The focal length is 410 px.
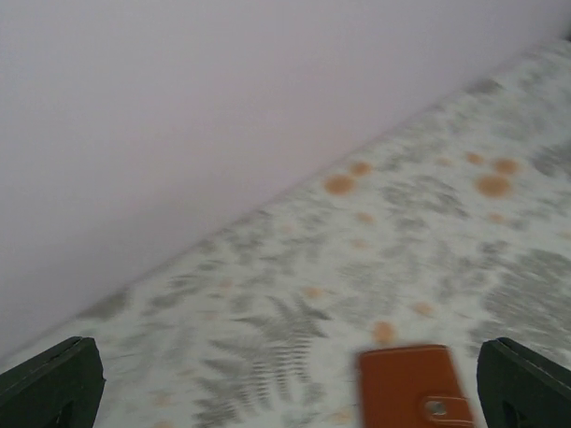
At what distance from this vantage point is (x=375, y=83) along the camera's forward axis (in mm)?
517

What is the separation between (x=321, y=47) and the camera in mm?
439

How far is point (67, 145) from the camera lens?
345mm

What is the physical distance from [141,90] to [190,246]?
196 mm

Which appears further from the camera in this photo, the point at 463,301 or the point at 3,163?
the point at 463,301

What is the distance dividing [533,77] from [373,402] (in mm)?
565

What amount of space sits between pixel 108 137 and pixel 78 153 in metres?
0.030

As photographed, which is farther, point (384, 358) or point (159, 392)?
point (159, 392)

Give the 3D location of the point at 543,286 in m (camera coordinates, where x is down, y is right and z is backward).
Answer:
(0.067, 0.240, -0.374)

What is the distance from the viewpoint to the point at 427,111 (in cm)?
60.0

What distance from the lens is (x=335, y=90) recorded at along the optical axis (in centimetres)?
48.4

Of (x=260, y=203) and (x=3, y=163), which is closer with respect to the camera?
(x=3, y=163)

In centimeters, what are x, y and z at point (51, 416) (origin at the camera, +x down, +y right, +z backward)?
(3.9, -4.5, -7.6)

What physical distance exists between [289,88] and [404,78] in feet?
0.610

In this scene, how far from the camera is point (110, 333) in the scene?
1.366 feet

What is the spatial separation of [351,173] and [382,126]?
9.4cm

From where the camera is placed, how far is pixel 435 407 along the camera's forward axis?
0.299m

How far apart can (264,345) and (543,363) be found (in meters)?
0.327

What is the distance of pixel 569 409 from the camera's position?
6.5cm

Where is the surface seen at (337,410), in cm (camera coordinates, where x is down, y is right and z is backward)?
(16.0, 4.2, -32.9)

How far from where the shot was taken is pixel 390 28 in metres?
0.481

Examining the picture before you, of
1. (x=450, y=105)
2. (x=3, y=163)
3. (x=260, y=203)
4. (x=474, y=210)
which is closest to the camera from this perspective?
(x=3, y=163)

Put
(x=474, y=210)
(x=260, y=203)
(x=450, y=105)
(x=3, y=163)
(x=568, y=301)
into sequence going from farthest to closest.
(x=450, y=105)
(x=260, y=203)
(x=474, y=210)
(x=568, y=301)
(x=3, y=163)
